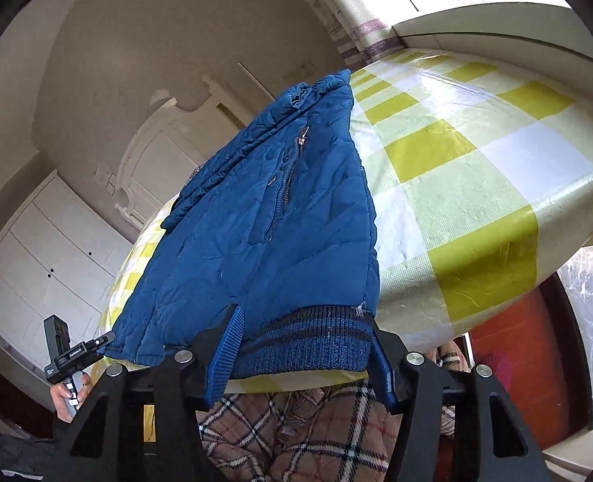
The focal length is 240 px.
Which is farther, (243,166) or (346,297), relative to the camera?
(243,166)

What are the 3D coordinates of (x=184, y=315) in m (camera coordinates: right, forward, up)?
(-0.081, 0.157, -0.053)

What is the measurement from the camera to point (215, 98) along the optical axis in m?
1.155

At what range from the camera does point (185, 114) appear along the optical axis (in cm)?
122.8

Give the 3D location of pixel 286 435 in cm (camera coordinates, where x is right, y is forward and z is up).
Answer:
(-1.7, 29.1, -30.3)

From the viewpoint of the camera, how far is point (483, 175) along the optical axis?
92mm

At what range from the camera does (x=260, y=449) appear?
261 millimetres

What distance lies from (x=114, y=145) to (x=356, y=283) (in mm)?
2130

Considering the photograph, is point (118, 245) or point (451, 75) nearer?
point (451, 75)

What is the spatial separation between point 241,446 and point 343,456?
7.16 inches

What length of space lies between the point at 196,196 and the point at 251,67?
40.56 inches

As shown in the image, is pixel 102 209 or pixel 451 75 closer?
pixel 451 75

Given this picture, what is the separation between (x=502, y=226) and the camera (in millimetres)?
73

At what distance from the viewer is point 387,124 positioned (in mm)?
191

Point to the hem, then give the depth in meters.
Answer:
[303, 344], 0.085 meters

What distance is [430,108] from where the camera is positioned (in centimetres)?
16.4

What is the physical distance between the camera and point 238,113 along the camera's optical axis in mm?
1213

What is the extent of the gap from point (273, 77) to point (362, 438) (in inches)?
55.74
